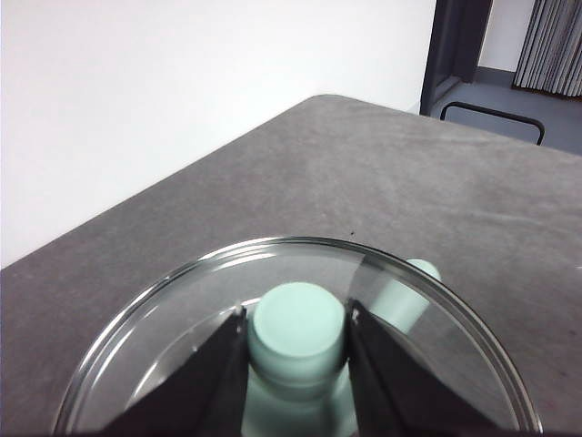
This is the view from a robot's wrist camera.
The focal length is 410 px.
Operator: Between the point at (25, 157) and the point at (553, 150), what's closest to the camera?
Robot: The point at (25, 157), it seems.
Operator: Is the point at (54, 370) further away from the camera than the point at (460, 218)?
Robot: No.
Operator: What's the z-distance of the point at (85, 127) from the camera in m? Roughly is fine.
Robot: Roughly 0.48 m.
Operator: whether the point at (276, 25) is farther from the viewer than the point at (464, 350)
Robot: Yes.
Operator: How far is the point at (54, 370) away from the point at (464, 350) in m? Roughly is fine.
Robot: Around 0.35 m, point to point.
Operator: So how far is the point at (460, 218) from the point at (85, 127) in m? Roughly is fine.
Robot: About 0.47 m, straight-line.
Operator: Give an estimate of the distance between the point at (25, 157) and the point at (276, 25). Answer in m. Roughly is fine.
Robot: Somewhere around 0.43 m.
